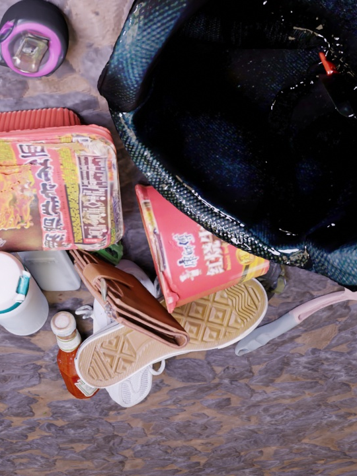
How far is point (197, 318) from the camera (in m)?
0.693
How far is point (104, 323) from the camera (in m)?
0.780
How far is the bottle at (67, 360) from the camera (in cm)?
90.2
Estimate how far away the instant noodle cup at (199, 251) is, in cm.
62.5
